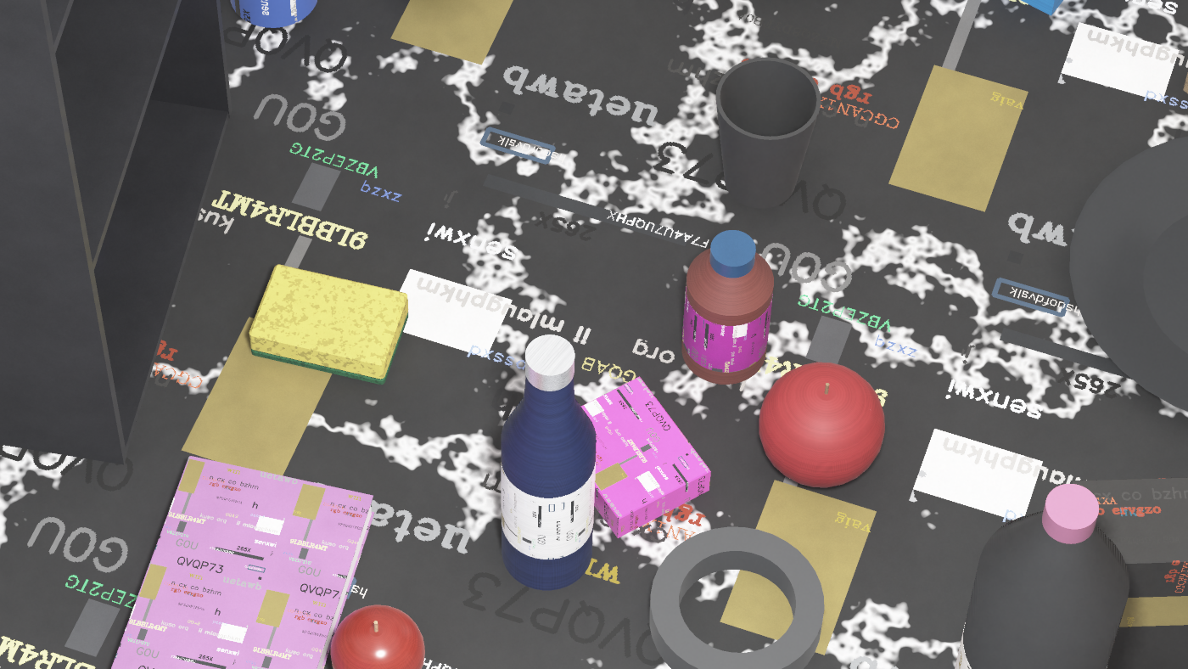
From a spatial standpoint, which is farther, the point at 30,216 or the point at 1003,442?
the point at 1003,442

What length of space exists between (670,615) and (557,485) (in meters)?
0.133

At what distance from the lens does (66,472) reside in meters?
2.234

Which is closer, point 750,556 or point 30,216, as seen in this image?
point 30,216

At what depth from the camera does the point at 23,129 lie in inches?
76.56

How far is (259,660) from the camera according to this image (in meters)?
2.131

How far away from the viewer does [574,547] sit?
2155mm

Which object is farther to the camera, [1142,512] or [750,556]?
[750,556]

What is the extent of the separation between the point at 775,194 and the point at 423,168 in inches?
9.92

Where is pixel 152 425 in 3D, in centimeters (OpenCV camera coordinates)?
(-29.9, 6.2, 225.6)

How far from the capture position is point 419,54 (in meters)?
2.443

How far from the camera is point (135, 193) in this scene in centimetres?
235.7

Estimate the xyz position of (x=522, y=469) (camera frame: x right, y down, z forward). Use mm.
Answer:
(-45, 84, 2077)

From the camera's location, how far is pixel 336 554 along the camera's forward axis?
7.139 ft

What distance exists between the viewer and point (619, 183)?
2.380 meters

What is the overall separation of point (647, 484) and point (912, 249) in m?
0.287

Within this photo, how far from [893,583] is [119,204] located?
61.0 cm

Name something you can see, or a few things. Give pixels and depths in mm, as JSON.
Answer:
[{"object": "bottle", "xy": [727, 310], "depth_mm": 2215}]
